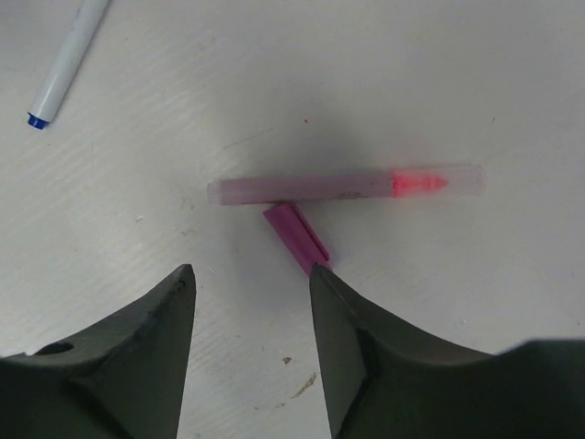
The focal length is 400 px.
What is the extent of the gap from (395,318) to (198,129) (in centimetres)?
12.4

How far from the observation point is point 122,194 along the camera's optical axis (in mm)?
178

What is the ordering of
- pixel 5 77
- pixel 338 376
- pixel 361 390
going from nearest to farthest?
pixel 361 390 < pixel 338 376 < pixel 5 77

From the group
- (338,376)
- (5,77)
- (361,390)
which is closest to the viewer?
(361,390)

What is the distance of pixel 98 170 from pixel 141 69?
0.050m

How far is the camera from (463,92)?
18.2 cm

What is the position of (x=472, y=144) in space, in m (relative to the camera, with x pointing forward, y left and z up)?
(0.186, -0.080, 0.033)

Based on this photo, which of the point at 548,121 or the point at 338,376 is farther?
the point at 548,121

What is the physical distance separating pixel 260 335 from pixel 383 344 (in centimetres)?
12.4

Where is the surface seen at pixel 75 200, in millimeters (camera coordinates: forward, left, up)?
(177, 102, 9)

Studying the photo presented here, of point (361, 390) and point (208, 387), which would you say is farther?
point (208, 387)

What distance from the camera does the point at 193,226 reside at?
18.2 cm

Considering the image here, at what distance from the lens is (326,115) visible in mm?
180

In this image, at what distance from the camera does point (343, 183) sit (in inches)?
7.17

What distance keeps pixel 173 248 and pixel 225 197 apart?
0.035 metres

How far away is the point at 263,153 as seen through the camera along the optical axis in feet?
0.591

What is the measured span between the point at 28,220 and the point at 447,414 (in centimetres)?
19.3

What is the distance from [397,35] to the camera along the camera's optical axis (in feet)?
0.583

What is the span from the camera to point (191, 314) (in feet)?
0.436

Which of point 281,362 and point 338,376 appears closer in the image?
point 338,376

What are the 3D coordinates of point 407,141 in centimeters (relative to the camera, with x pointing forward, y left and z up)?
(18.3, -5.1, 3.5)

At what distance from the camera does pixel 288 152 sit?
0.181 meters

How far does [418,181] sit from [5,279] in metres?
0.200
